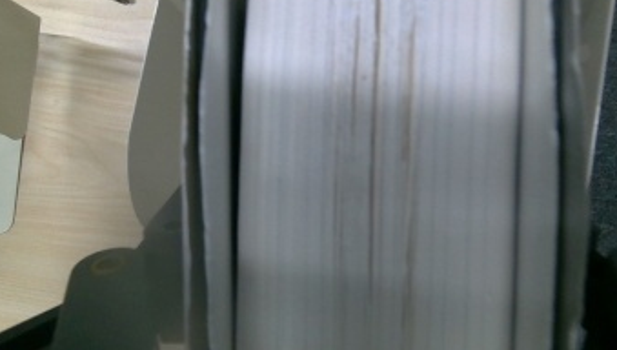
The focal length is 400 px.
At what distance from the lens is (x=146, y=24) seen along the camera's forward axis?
0.841 ft

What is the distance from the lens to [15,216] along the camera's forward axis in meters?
0.257

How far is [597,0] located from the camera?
0.294ft

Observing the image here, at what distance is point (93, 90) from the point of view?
10.09 inches

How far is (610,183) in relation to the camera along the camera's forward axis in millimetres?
897

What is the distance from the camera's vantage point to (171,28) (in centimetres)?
10.7

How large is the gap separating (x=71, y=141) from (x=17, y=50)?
0.200ft

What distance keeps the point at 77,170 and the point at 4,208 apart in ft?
0.173

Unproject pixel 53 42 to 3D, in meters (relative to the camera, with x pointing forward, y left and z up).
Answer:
(0.257, 0.167, 0.087)

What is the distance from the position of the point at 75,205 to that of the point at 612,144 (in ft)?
3.507

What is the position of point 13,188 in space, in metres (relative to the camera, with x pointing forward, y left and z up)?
(0.256, 0.190, -0.009)

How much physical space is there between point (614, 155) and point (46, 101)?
3.559 feet

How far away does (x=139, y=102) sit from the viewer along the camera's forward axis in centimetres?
10.4

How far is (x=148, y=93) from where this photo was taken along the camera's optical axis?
0.348ft

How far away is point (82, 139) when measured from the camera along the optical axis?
256 mm

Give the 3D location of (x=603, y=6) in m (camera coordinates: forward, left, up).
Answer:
(0.088, -0.068, 0.039)
